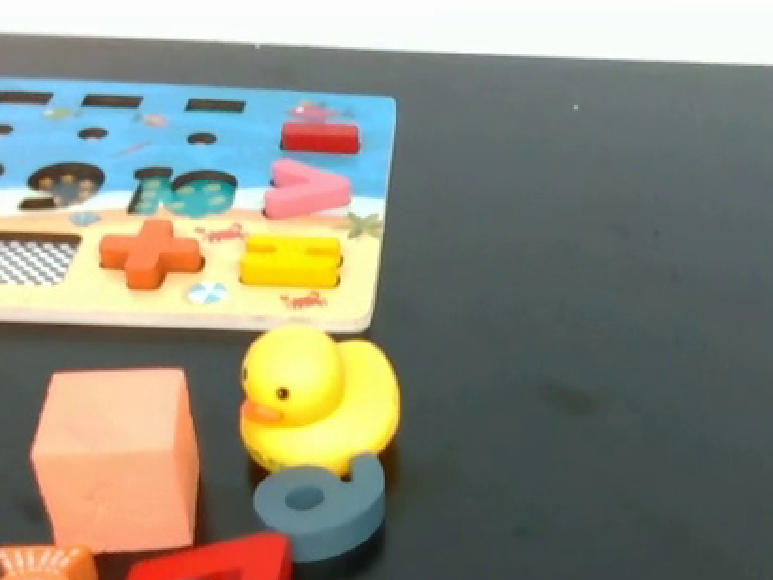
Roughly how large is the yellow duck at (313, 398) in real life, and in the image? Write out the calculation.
Physical size ≈ 4.3 cm
Edge pixels: (247, 396), (399, 402)
Size in the image = √((399 − 247)² + (402 − 396)²) = 152 px
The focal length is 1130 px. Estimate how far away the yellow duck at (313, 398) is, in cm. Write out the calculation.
Depth = focal length × physical size ÷ size in the image = 1130 × 4.3 ÷ 152 = 32.0 cm
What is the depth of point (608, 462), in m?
0.324
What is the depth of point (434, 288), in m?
0.383
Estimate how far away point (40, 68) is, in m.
0.481
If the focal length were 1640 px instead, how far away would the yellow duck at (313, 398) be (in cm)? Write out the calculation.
Depth = focal length × physical size ÷ size in the image = 1640 × 4.3 ÷ 152 = 46.4 cm
